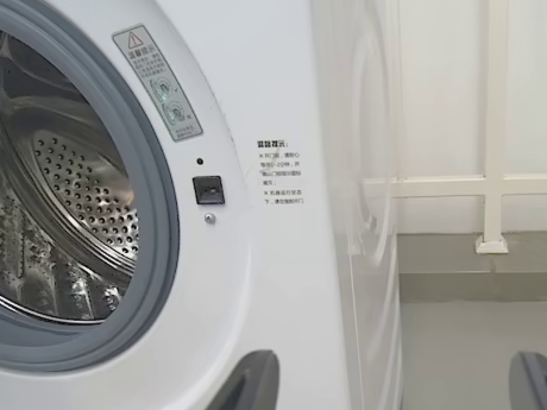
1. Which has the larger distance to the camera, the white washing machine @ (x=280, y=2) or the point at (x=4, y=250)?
the point at (x=4, y=250)
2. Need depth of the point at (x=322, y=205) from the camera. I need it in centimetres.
approx. 41.1 cm
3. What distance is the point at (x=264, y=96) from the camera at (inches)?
approx. 15.9 in
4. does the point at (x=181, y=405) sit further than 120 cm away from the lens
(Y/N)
N
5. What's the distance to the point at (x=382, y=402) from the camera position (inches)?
approx. 24.4 in
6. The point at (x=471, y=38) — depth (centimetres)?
approx. 119.9 cm
